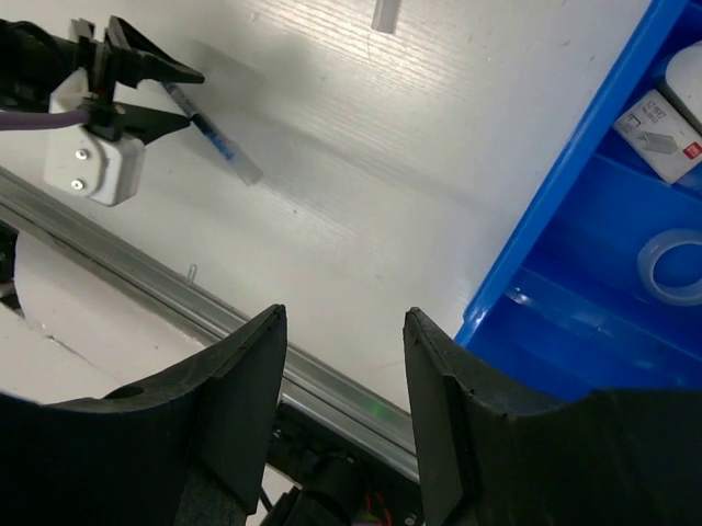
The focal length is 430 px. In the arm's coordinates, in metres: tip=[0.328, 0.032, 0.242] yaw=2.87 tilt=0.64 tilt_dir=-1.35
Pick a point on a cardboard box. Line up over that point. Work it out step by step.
Cardboard box: at (652, 126)
Where the gripper would land: (447, 202)
Error right in the picture ≈ 0.129 m
Error up in the picture ≈ 0.061 m
Picture right, in the arm's axes = (cos(yaw), sin(yaw)) = (cos(2.87), sin(2.87)) = (-0.963, 0.268)
Picture up, in the arm's axes = (-sin(yaw), cos(yaw)) = (-0.268, -0.963)
Move = error right * picture right + error up * picture up = 0.129 * (-0.963, 0.268) + 0.061 * (-0.268, -0.963) = (-0.141, -0.024) m
New position = tip + move = (0.328, 0.032) + (-0.141, -0.024) = (0.187, 0.008) m
Length of the move = sqrt((-0.141)^2 + (-0.024)^2) = 0.143 m
Lined up before moving (within 0.02 m)? 0.143 >= 0.02, so no
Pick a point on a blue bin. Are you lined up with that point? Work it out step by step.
Blue bin: at (562, 315)
Where the gripper would land: (447, 202)
Error right in the picture ≈ 0.098 m
Error up in the picture ≈ -0.084 m
Picture right, in the arm's axes = (cos(yaw), sin(yaw)) = (cos(2.87), sin(2.87)) = (-0.963, 0.268)
Picture up, in the arm's axes = (-sin(yaw), cos(yaw)) = (-0.268, -0.963)
Move = error right * picture right + error up * picture up = 0.098 * (-0.963, 0.268) + (-0.084) * (-0.268, -0.963) = (-0.072, 0.107) m
New position = tip + move = (0.328, 0.032) + (-0.072, 0.107) = (0.256, 0.139) m
Length of the move = sqrt((-0.072)^2 + 0.107^2) = 0.129 m
Lined up (within 0.02 m)? 0.129 >= 0.02, so no
